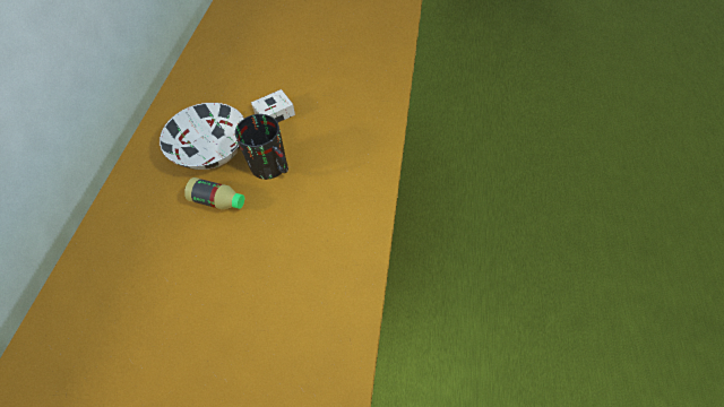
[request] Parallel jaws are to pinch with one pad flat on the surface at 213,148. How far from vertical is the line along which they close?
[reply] Around 0°.
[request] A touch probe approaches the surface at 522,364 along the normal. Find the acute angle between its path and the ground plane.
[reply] Around 90°.
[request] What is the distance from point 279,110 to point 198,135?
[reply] Around 20.3 cm.
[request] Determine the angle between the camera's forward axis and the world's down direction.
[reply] Around 33°.
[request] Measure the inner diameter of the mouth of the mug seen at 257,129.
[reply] Around 8.5 cm.
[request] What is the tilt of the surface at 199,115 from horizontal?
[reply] Around 59°.
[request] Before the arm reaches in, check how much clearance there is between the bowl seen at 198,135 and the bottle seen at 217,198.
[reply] Around 1.9 cm.
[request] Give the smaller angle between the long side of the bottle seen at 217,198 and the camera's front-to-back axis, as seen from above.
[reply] Around 72°.
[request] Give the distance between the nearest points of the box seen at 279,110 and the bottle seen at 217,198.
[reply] Around 19.7 cm.
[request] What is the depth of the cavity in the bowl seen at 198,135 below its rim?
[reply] Around 5.9 cm.
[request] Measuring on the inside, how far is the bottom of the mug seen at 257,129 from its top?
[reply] Around 11.4 cm.
